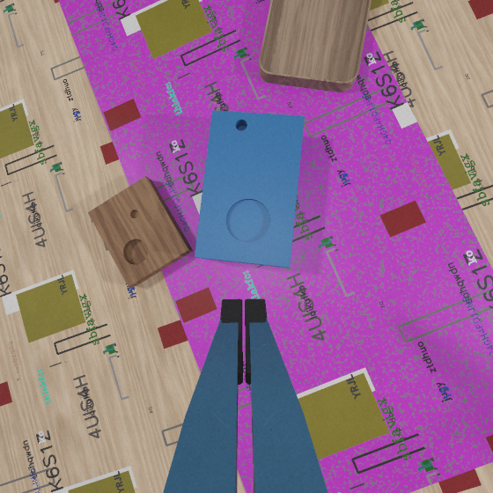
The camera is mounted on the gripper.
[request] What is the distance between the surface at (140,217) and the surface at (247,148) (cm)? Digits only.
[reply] 12.6
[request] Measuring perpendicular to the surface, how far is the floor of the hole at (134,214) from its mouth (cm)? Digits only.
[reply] 0.4
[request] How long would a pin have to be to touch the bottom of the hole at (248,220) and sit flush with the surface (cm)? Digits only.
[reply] 0.3
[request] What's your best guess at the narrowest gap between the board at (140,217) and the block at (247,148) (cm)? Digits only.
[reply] 1.3
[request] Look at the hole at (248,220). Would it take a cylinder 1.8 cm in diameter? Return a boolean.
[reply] True
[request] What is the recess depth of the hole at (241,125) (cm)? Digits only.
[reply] 1.2
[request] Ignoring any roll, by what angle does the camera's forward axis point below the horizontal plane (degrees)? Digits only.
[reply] 84
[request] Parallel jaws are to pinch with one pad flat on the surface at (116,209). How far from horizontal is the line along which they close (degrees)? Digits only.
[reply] 90
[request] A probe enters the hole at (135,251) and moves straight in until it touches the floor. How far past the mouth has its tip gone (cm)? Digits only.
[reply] 0.8
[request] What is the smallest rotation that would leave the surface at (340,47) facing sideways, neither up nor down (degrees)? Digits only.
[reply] 90
